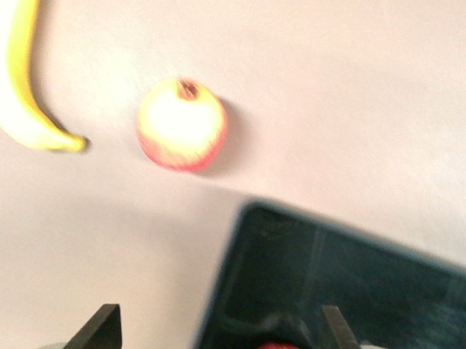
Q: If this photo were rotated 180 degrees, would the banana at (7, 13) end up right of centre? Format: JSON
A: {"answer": "yes"}
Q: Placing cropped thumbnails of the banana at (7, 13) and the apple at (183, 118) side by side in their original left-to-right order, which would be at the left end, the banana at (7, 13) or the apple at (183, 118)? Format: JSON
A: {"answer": "the banana"}
